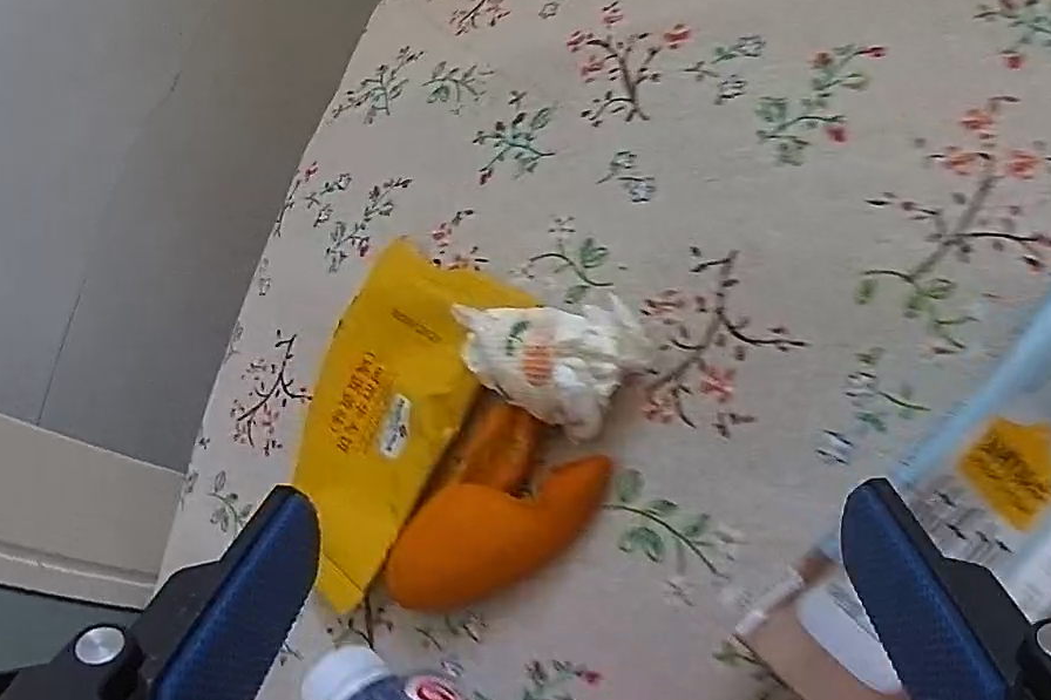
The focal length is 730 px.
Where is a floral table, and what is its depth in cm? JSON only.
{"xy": [948, 90], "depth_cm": 19.9}
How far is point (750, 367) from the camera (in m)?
0.204
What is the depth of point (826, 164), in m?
0.210
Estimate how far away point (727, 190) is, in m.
0.223
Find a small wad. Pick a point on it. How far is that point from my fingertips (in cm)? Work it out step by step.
Where the fingertips would meet: pixel (586, 501), depth ≈ 12.9 cm
Small wad: pixel (555, 354), depth ≈ 20.7 cm
Ahead = object depth - fingertip depth = 20.7 - 12.9 = 7.8 cm
Right of the fingertips ≈ -0.8 cm
Down from the fingertips ≈ -2.1 cm
Total distance = √(ahead² + right² + down²) = √(7.8² + (-0.8)² + (-2.1)²) = 8.1 cm
